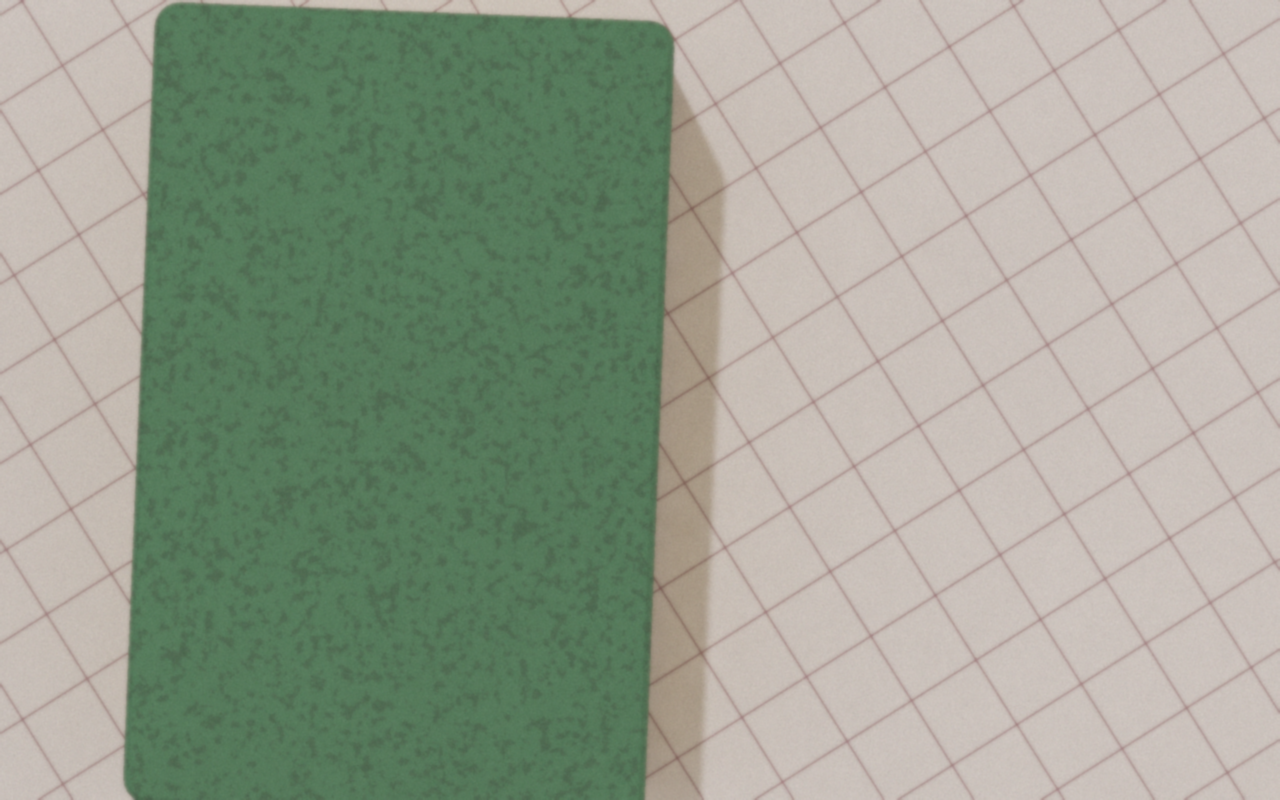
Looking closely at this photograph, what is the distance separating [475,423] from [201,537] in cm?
4.2

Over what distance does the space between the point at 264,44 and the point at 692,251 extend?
3.06 inches

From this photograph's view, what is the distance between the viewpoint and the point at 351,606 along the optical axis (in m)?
0.497

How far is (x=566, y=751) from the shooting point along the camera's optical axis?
0.496m

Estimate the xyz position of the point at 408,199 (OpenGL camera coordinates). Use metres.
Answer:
(-0.033, 0.028, -0.497)

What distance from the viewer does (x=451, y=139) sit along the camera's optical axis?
498 mm

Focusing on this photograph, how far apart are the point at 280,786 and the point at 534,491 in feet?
0.179

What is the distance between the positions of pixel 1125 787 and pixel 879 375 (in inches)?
2.86

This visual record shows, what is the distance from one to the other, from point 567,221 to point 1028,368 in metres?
0.083

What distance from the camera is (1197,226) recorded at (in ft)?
1.765

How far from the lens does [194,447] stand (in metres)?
0.497

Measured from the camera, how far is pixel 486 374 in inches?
19.57

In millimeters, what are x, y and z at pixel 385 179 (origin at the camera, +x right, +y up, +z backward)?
(-36, 31, -497)

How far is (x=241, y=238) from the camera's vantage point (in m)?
0.497

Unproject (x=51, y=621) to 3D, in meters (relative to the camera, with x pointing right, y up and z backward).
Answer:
(-0.089, -0.034, -0.537)

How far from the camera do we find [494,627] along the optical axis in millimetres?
497

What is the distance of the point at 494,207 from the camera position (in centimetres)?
49.7
